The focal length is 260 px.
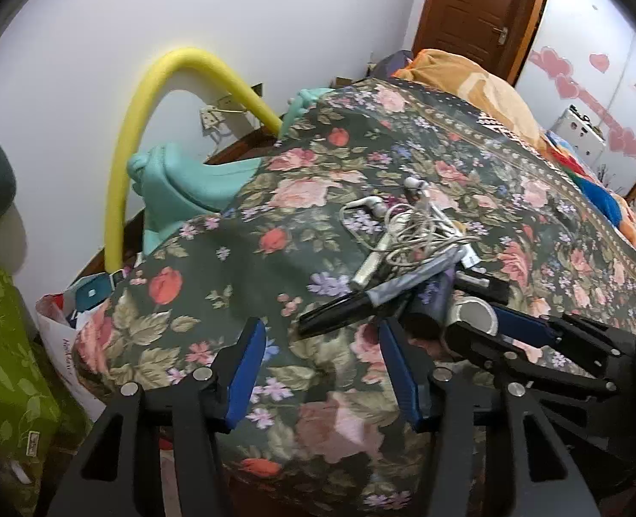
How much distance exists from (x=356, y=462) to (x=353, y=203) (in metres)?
0.181

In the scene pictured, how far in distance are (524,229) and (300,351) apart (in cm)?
28.3

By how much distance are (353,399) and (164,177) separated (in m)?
0.561

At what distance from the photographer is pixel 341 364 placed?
0.500 ft

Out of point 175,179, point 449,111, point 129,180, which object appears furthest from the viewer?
point 129,180

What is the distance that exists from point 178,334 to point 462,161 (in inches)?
15.65

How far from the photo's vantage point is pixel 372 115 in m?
0.309

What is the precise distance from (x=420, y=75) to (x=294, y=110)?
0.296 meters

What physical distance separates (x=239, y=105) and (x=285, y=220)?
2.898 feet

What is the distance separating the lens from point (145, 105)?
0.479 metres

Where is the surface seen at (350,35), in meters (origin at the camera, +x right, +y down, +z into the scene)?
(0.186, -1.315, 1.121)

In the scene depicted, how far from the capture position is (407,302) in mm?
162

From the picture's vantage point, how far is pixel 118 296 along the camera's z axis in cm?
15.0

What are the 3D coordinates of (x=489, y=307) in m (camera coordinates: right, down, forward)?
(0.114, 0.033, 0.145)

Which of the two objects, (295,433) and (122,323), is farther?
(122,323)

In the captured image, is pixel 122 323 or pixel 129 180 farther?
pixel 129 180

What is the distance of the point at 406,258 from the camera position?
17.7cm

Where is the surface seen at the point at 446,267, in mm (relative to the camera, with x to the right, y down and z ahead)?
(92, 7, 171)

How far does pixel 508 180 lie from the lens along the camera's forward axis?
0.310m

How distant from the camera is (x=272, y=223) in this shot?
0.184 meters

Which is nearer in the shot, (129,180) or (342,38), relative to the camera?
(129,180)

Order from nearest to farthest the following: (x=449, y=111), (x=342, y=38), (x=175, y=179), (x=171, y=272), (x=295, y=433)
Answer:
(x=295, y=433) < (x=171, y=272) < (x=449, y=111) < (x=175, y=179) < (x=342, y=38)

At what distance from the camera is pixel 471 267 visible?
0.206 metres
